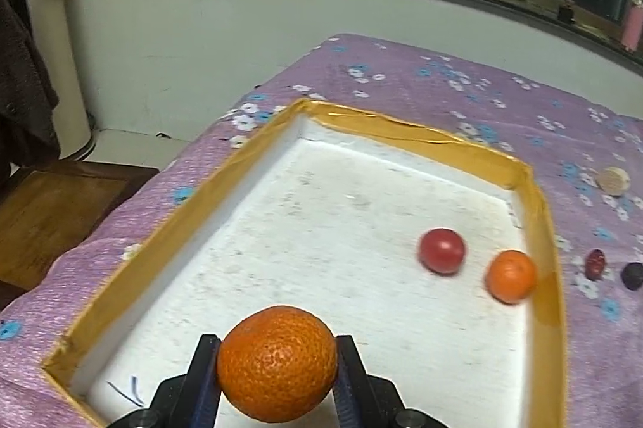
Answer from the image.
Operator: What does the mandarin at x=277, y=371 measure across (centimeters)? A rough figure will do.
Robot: Around 3 centimeters across.
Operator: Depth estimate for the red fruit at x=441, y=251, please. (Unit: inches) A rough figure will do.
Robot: It's 9 inches away.
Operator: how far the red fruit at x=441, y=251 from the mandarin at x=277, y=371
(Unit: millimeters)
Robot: Just about 169 millimeters.
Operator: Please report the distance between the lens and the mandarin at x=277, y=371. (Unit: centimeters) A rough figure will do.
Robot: Depth: 9 centimeters.
